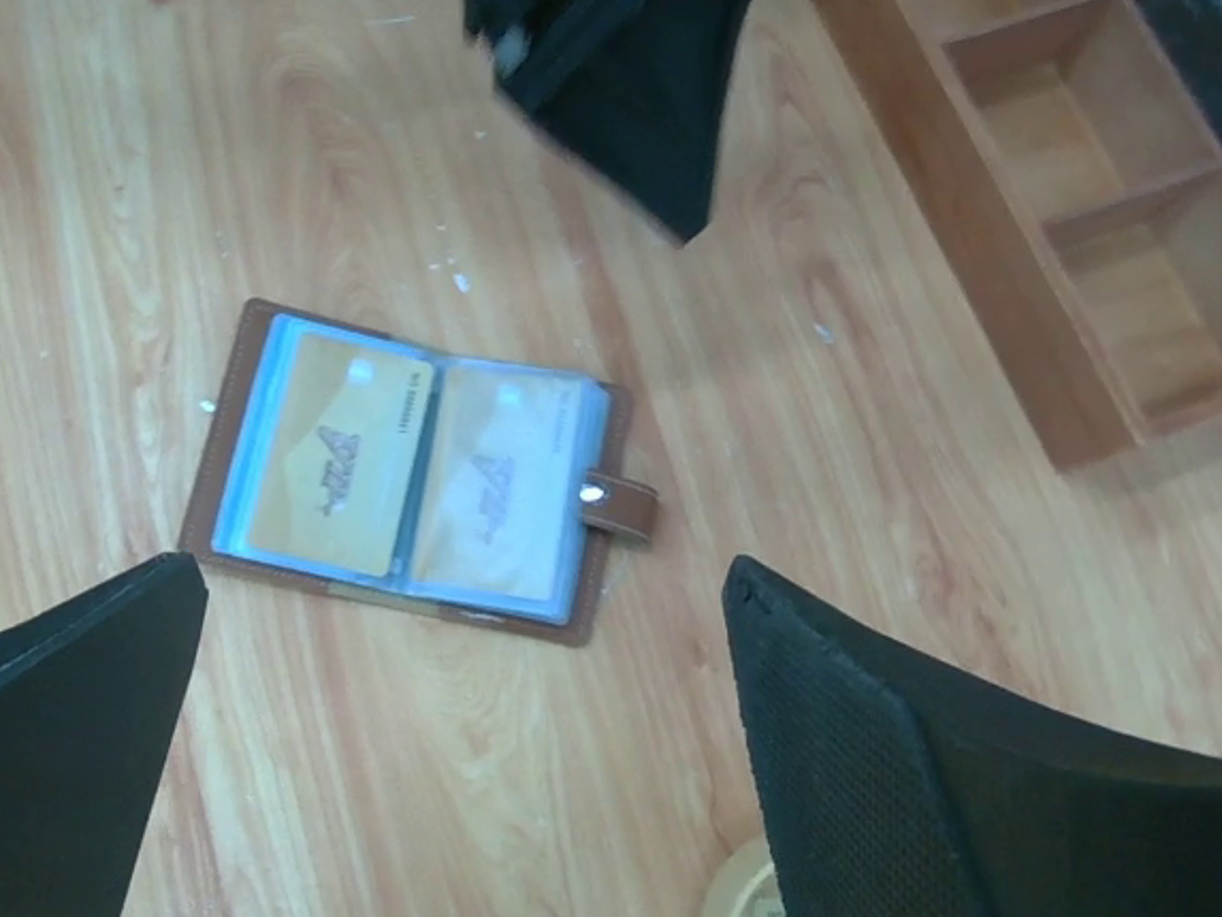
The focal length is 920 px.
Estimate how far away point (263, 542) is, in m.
0.338
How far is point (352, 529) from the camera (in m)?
0.344
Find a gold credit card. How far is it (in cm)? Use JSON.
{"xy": [335, 474], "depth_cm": 34.7}
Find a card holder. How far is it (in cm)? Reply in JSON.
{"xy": [493, 559], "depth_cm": 34.1}
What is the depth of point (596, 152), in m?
0.256
